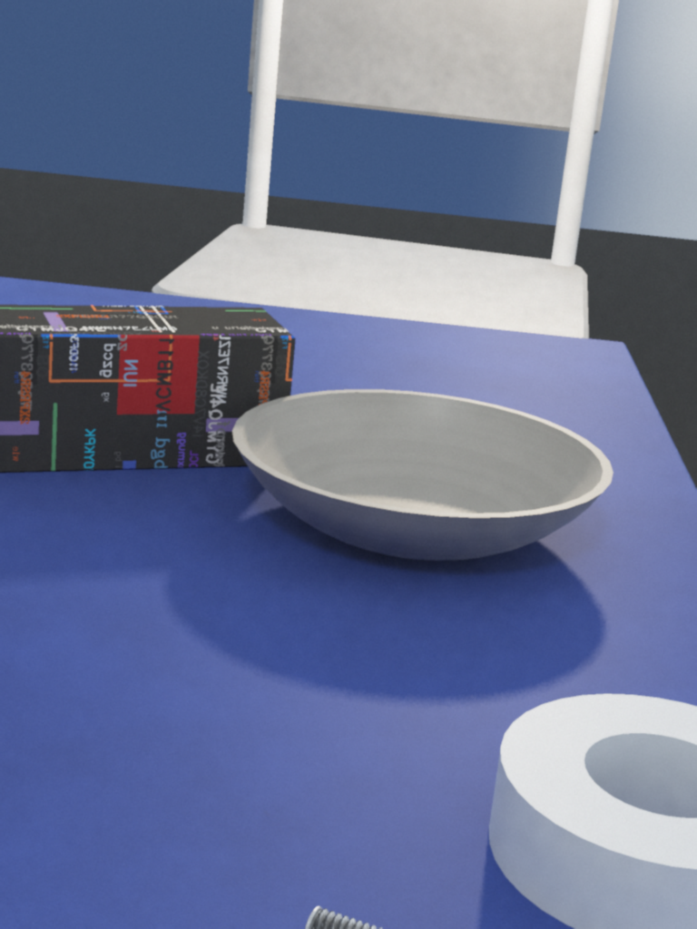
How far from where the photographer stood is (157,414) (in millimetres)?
486

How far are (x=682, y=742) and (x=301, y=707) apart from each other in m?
0.09

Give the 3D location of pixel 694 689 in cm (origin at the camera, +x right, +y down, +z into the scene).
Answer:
(8.7, 5.7, 38.0)

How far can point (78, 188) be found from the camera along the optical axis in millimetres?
4604

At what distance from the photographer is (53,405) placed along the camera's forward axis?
0.47m

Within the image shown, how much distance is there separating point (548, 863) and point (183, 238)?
3850mm

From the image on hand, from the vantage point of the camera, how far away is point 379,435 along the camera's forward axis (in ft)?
1.65

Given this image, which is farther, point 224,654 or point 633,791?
point 224,654

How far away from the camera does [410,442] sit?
50.5 centimetres

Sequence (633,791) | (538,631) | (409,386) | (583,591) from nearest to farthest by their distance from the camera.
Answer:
(633,791)
(538,631)
(583,591)
(409,386)

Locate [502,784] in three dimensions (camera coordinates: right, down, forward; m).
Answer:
(0.030, 0.063, 0.298)

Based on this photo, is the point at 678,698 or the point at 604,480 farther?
the point at 604,480

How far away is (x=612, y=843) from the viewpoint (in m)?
0.28

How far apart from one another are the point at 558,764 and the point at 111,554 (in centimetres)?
16.8

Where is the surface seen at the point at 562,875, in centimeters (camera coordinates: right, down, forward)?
(4.0, 7.7, 28.1)

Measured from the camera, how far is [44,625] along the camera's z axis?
1.242 ft

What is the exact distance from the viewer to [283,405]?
1.600 feet

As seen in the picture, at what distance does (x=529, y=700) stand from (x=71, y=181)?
4.53 metres

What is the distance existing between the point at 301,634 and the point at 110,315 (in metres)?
0.16

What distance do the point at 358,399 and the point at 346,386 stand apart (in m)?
0.10

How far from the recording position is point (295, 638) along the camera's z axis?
38.5 centimetres

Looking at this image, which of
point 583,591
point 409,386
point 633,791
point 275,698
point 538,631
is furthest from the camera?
point 409,386

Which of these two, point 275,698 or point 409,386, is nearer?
point 275,698
